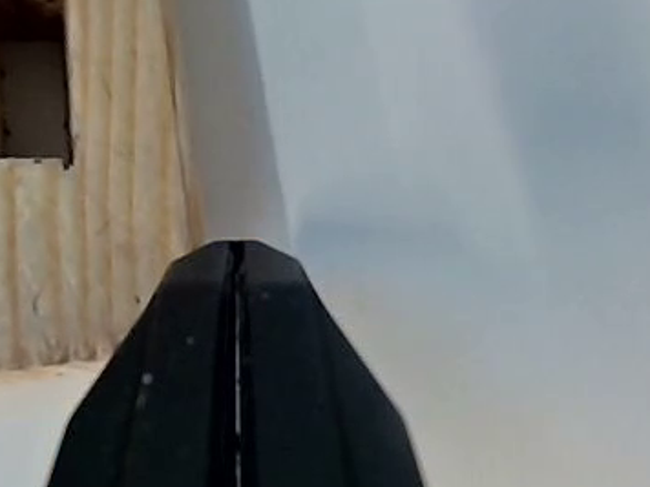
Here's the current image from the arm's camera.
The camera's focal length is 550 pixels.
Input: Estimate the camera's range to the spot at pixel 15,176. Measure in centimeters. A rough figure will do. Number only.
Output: 9
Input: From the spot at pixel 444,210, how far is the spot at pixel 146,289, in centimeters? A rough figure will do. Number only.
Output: 6
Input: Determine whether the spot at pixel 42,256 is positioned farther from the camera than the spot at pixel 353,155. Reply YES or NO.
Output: NO
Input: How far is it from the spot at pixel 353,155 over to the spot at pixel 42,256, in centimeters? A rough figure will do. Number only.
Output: 7
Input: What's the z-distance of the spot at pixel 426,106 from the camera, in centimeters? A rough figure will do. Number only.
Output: 13
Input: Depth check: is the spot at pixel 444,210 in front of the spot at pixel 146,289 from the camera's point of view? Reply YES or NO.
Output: NO
